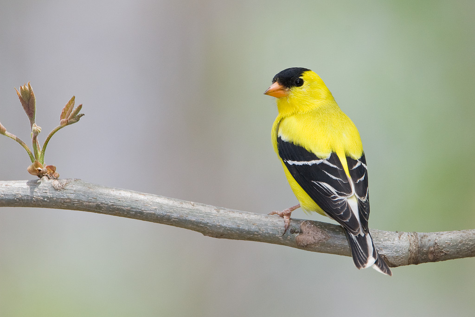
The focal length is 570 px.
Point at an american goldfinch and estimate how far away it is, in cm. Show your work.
Pixel: (322, 160)
Endpoints: (285, 70), (383, 273)
Apparent size = √((383 − 285)² + (273 − 70)²) = 225 px
True size ≈ 12.0 cm
Distance from the camera = focal length × true size / apparent size = 570 × 12.0 / 225 = 30.4 cm
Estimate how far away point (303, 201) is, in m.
0.30
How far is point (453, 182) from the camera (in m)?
0.40
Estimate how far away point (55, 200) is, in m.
0.24
